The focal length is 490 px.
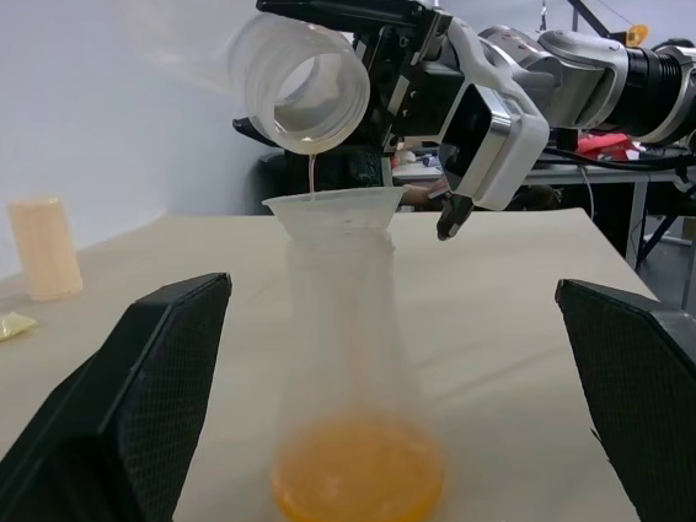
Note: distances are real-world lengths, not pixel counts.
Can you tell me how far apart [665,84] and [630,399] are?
297mm

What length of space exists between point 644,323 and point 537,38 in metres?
0.269

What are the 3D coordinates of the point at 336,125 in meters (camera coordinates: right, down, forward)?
(-0.006, -0.063, 0.223)

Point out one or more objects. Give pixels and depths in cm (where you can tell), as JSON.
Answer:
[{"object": "cream cylinder", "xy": [46, 247], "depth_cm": 51.5}, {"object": "clear bottle", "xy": [337, 335]}, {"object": "funnel", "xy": [332, 205]}]

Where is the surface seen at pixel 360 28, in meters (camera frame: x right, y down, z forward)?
(0.006, -0.102, 0.210)

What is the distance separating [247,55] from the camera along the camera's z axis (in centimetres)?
21.5

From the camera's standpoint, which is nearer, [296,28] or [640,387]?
[640,387]

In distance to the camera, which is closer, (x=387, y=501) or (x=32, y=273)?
(x=387, y=501)

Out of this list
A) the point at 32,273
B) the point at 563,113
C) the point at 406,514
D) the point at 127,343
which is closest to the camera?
the point at 127,343

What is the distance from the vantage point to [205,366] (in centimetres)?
8.5

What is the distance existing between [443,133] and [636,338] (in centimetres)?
17.8

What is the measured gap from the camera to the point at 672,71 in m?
0.290

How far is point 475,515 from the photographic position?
0.684ft

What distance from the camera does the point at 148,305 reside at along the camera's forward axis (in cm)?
7.6

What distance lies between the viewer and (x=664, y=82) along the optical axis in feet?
0.950

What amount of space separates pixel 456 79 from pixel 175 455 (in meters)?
0.196

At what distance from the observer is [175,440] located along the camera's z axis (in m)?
0.072

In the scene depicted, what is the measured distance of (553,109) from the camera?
0.286 metres
